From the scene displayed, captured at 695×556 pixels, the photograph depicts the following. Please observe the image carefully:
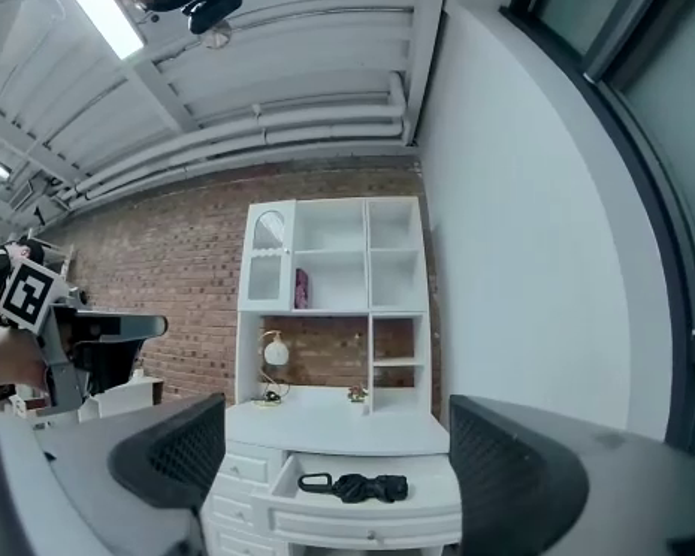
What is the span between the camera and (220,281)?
1.547 meters

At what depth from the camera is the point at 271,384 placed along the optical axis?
4.258 feet

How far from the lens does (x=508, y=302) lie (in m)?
0.702

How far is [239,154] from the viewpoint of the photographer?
1.651 m

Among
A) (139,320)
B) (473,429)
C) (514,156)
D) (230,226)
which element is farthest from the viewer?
(230,226)

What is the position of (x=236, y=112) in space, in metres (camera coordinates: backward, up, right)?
(-1.631, 1.466, -0.941)

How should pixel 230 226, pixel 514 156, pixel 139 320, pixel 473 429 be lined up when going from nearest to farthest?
pixel 473 429
pixel 139 320
pixel 514 156
pixel 230 226

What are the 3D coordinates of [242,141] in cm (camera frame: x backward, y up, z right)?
(-150.5, 106.0, -78.3)

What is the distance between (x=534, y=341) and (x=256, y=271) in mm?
1275

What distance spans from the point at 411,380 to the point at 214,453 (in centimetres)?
147.5

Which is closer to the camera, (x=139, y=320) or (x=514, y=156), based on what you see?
(x=139, y=320)

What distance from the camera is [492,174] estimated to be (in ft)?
2.521

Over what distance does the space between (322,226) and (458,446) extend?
5.021 ft

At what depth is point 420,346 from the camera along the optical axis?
1.152 m

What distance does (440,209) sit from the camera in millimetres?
1371

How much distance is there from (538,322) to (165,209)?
270.5 cm

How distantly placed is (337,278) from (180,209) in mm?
1620

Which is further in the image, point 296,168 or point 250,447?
point 296,168

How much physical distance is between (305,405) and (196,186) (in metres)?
2.082

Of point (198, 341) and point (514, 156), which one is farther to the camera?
point (198, 341)

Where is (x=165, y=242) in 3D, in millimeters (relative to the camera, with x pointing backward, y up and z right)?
(-1666, 340, -1610)

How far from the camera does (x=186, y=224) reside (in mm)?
1695

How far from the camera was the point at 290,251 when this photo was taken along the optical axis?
1211mm
